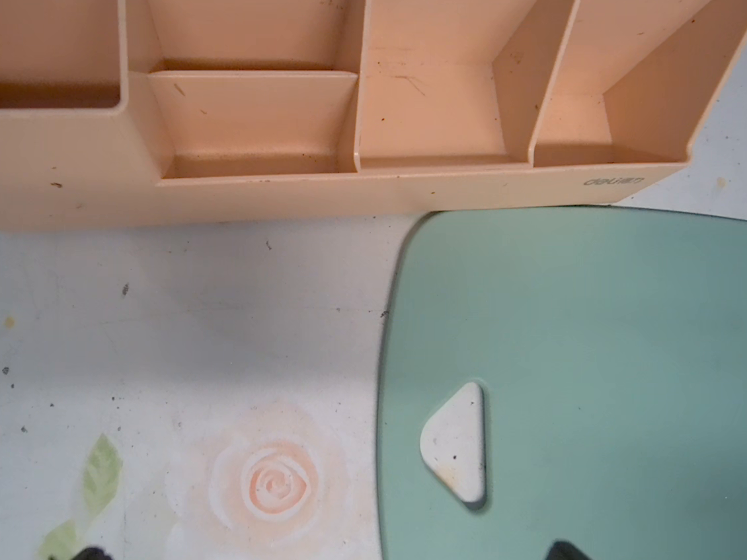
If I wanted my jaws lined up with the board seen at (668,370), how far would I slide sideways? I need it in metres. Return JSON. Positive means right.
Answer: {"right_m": 0.185}
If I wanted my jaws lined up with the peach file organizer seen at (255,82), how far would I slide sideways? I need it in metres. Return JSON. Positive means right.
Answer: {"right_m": -0.029}
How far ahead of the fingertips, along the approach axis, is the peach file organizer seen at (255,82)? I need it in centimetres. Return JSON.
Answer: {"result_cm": 11.9}
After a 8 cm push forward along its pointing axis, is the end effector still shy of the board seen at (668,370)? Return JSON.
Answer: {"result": true}
